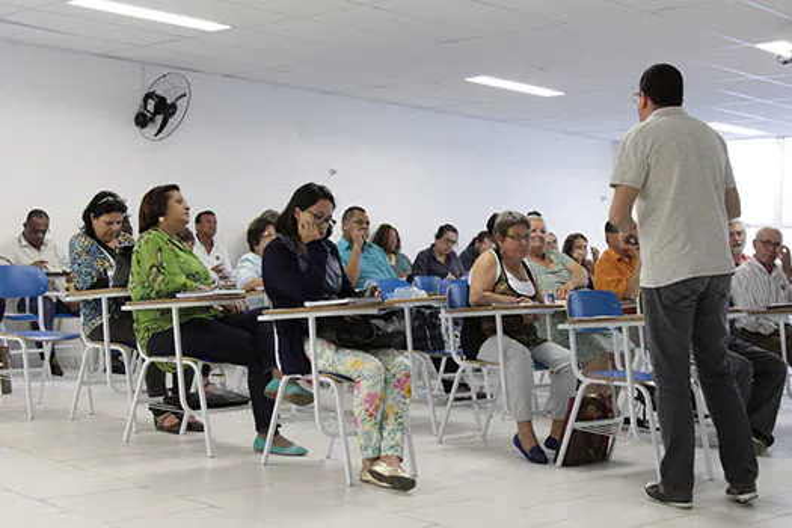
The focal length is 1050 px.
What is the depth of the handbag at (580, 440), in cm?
458.2
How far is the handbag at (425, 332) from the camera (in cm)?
591.8
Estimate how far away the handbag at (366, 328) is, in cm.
425.0
